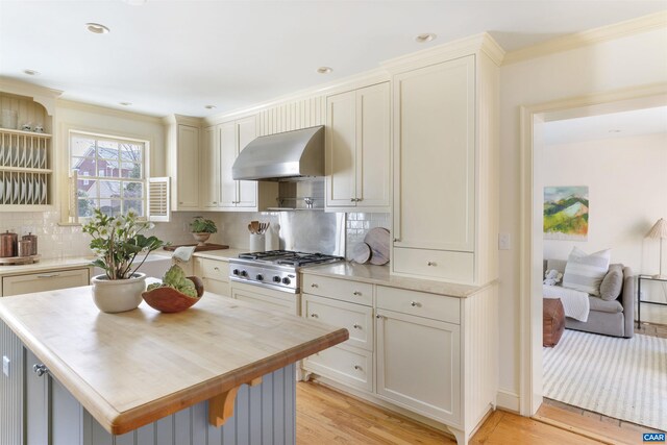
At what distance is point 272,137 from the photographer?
363 centimetres

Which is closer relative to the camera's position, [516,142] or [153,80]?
[516,142]

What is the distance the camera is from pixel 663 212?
4.83 meters

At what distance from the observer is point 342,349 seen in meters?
2.79

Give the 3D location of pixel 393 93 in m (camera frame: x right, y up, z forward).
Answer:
(0.43, 0.92, 2.66)

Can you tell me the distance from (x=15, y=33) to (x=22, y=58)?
0.48 m

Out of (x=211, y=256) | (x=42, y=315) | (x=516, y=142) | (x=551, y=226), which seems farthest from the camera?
(x=551, y=226)

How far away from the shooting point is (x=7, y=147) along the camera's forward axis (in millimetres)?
3311

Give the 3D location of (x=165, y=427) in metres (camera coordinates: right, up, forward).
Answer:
(-0.55, -0.67, 1.22)

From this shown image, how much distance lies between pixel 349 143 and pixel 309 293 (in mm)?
1280

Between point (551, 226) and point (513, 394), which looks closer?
point (513, 394)

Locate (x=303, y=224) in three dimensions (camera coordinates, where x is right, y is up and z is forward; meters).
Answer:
(-0.31, -0.02, 3.90)

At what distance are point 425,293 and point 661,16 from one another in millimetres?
2000

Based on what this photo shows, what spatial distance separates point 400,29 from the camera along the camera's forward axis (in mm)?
2236

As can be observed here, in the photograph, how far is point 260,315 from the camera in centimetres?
167

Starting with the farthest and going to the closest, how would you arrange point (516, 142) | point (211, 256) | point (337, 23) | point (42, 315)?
point (211, 256) → point (516, 142) → point (337, 23) → point (42, 315)

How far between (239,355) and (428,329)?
1466mm

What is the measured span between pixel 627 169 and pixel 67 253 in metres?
6.91

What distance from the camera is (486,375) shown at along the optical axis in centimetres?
251

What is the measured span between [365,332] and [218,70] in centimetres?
229

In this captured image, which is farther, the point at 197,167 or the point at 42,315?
the point at 197,167

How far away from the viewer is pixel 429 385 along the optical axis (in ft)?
7.72

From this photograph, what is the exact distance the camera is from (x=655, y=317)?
4887mm
